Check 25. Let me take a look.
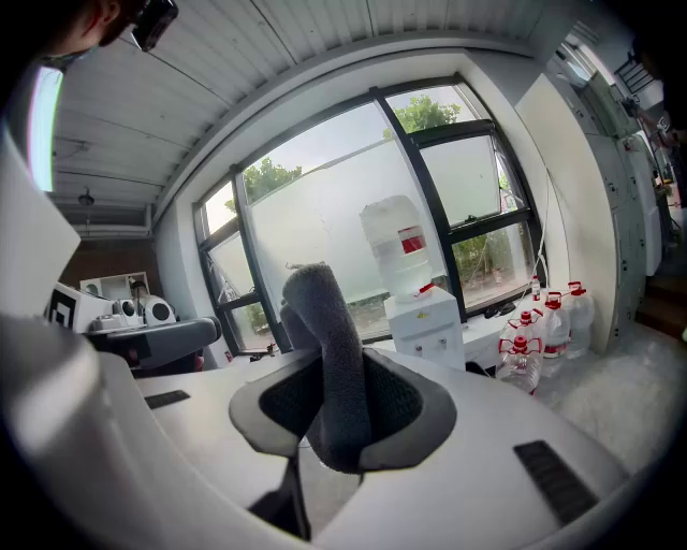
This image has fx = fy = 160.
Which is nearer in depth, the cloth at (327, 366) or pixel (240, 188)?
The cloth at (327, 366), I think.
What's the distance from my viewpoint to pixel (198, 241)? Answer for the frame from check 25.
Pixel (198, 241) sits about 1.80 m away.
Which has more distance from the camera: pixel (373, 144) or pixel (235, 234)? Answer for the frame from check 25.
Pixel (235, 234) is further.
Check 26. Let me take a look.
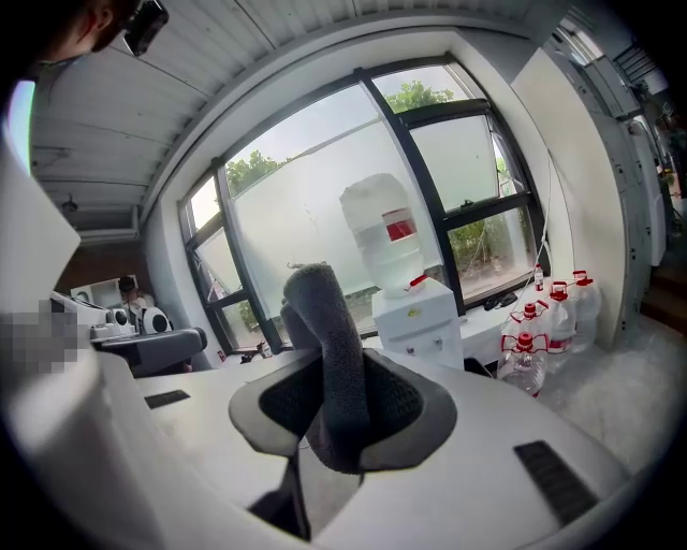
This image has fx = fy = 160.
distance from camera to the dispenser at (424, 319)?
Its depth is about 0.54 m.
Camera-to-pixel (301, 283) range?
Maybe 0.10 m.
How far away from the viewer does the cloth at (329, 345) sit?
Approximately 0.09 m.
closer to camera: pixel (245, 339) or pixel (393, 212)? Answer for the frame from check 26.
Going with pixel (393, 212).
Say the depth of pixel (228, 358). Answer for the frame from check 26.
I'd estimate 1.74 m.
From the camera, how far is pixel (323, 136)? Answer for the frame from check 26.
Estimated at 1.12 m.
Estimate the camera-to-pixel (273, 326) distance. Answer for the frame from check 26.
The depth is 1.58 m.
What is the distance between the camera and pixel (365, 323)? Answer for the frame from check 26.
It's roughly 1.36 m from the lens.
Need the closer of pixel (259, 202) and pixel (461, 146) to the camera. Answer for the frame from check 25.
It's pixel (461, 146).
